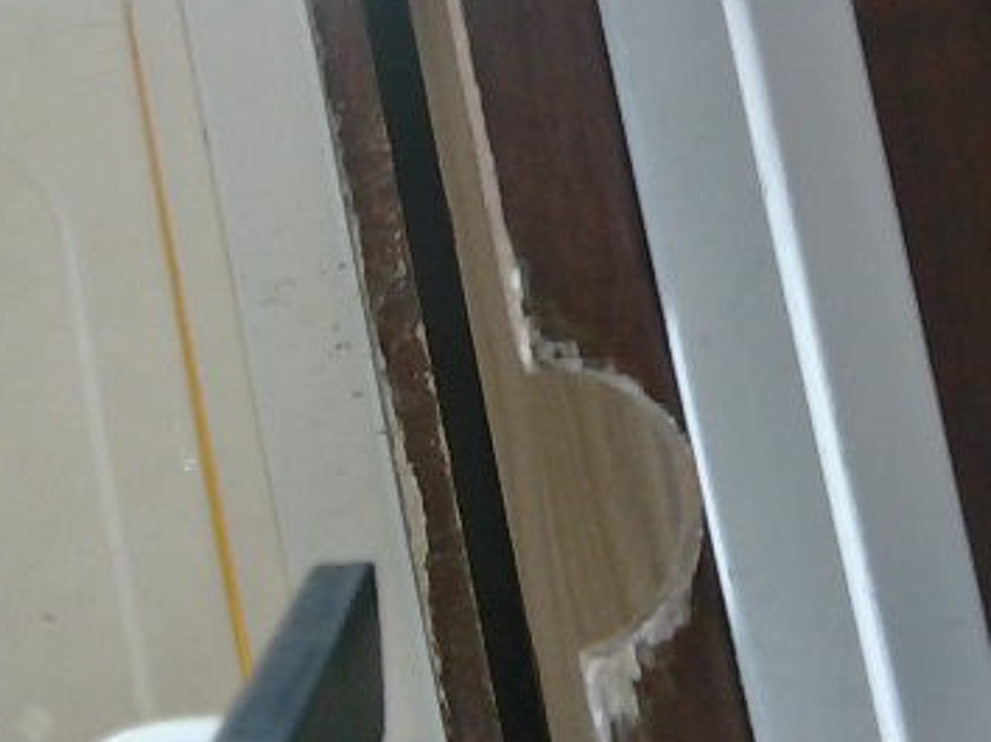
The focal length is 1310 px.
For the fingertips to meet the handle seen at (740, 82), what sideways, vertical and forward/back shift is required in centimeters? Round it.
Answer: 0 cm left, 6 cm up, 2 cm forward
